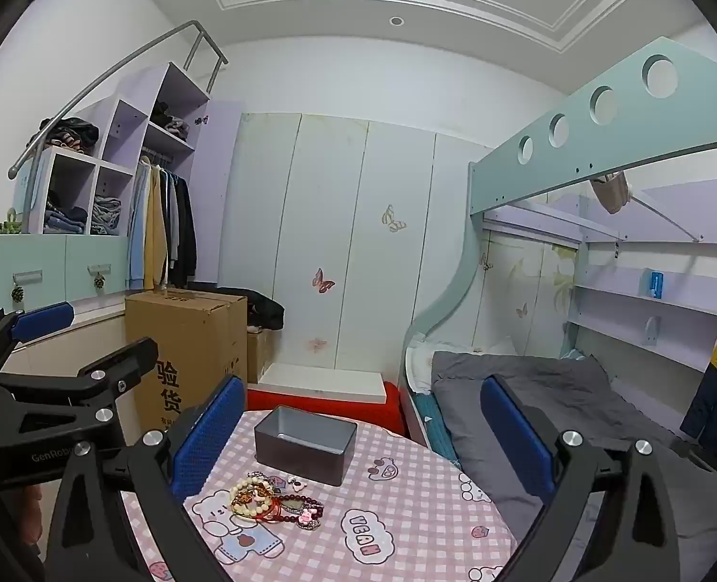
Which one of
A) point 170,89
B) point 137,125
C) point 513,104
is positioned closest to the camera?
point 137,125

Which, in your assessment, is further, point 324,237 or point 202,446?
point 324,237

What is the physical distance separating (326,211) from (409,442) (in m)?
1.29

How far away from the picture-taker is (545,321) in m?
1.62

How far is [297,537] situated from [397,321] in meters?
1.40

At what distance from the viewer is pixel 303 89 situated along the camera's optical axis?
1.46 meters

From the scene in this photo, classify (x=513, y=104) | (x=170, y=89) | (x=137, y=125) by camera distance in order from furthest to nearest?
(x=513, y=104)
(x=170, y=89)
(x=137, y=125)

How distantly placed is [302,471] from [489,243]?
1.55 meters

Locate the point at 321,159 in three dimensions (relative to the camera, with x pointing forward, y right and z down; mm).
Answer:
(1509, -206, -727)

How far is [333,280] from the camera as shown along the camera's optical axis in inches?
62.53

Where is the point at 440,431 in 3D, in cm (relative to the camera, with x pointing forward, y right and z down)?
(99.0, 30.7, 52.9)

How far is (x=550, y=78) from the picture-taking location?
1.38 metres

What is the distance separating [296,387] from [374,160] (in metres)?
1.25

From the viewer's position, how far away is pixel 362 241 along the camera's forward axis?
61.62 inches

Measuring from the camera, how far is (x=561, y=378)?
119.7 cm

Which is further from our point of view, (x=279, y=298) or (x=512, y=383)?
(x=279, y=298)

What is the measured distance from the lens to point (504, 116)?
1498 millimetres

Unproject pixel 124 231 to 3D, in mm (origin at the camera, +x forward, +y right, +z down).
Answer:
(962, -1014, -258)

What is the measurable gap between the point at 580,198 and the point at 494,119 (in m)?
0.78

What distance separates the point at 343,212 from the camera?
1546mm

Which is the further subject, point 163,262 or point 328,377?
point 328,377

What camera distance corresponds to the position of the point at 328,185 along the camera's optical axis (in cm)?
152.7

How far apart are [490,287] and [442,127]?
98.8 cm
